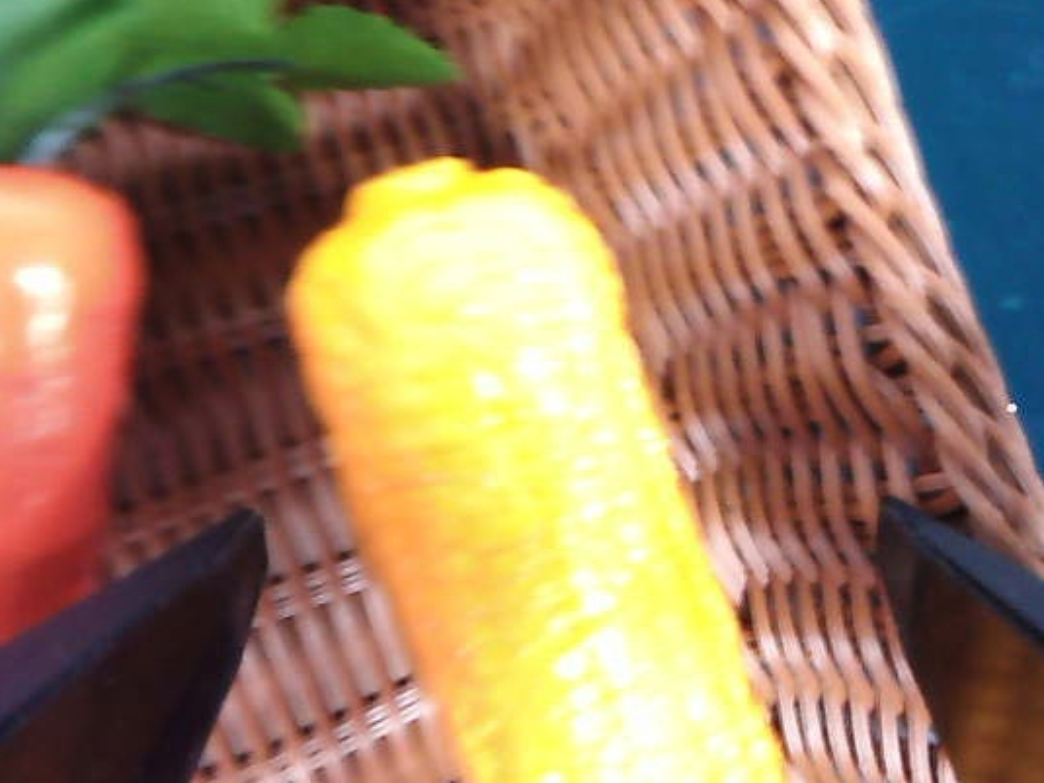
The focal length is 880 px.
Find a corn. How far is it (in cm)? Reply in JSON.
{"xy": [522, 491], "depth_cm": 11.3}
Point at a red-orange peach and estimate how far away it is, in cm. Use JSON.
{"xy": [24, 393], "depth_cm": 11.0}
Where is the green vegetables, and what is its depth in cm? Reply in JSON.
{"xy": [231, 63], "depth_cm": 12.8}
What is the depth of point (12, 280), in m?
0.11
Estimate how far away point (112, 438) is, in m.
0.12
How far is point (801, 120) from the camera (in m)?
0.13
